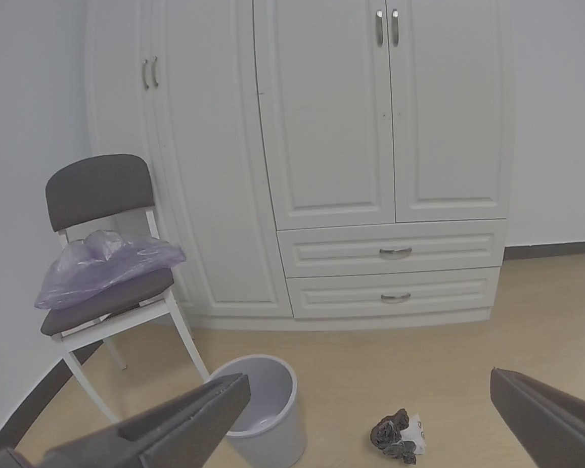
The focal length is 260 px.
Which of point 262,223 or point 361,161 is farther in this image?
point 262,223

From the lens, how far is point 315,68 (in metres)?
0.702

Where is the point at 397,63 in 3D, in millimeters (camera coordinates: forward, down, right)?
(635, -495, 272)

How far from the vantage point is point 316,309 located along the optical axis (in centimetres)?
98.4

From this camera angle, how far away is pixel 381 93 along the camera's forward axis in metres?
0.676

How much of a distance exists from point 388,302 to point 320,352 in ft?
1.024

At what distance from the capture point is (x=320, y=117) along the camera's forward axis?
2.451 ft

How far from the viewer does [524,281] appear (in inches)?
38.78

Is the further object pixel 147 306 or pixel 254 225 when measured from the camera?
pixel 254 225

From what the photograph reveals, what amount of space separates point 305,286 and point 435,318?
0.523 meters

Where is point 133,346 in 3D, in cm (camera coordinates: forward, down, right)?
(112.0, 50.1, -76.8)

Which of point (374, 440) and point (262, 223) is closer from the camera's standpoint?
point (374, 440)

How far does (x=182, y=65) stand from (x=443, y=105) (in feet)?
2.771

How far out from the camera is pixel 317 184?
2.683 ft

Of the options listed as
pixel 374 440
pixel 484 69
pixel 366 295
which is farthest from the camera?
pixel 366 295

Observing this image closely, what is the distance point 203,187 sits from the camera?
924 millimetres

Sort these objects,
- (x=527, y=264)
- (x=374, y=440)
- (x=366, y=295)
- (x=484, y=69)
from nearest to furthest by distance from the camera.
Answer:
1. (x=374, y=440)
2. (x=484, y=69)
3. (x=366, y=295)
4. (x=527, y=264)

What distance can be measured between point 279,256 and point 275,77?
582 mm

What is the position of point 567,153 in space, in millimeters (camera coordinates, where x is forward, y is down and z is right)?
(914, -495, 1492)

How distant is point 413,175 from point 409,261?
0.291 metres

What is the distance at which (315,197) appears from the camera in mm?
834

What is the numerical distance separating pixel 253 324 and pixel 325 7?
116.3 centimetres

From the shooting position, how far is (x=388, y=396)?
2.167 ft
